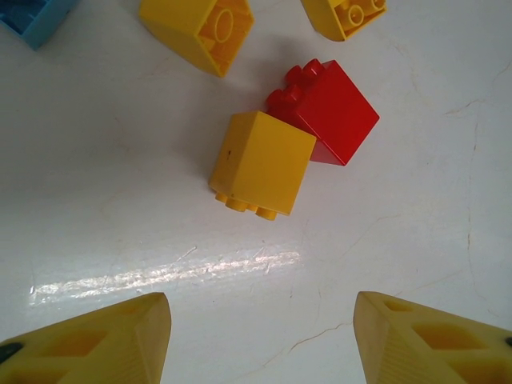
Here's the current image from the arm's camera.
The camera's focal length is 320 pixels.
Q1. Up or down relative to the camera picture to get the arm pointing at the loose red brick located at 324,111?
A1. Head up to aim at the loose red brick located at 324,111.

Q2. Up or down relative to the camera picture to get the arm pointing at the loose yellow brick located at 262,164?
A2. Head up to aim at the loose yellow brick located at 262,164.

Q3. How much farther forward along the tool axis is the loose yellow brick located at 262,164 than the fingertips? (in meters)
A3. 0.056 m or so.

